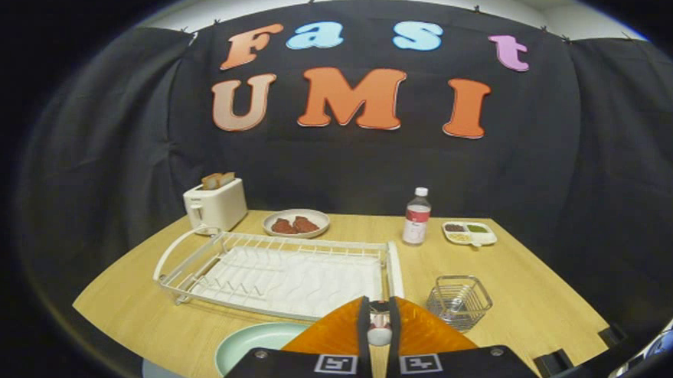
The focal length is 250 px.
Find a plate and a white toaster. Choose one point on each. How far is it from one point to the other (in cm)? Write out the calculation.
Plate: pixel (289, 213), depth ≈ 78.1 cm
White toaster: pixel (217, 210), depth ≈ 58.2 cm
Difference across the image ≈ 14.7 cm
Depth difference = 78.1 − 58.2 = 19.9 cm
Distance = √(difference across the image² + depth difference²) = √(14.7² + 19.9²) = 24.7 cm
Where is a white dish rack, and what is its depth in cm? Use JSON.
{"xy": [282, 277], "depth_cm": 47.9}
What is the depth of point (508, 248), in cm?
65.6
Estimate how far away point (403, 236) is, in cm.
65.0
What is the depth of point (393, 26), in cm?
60.6
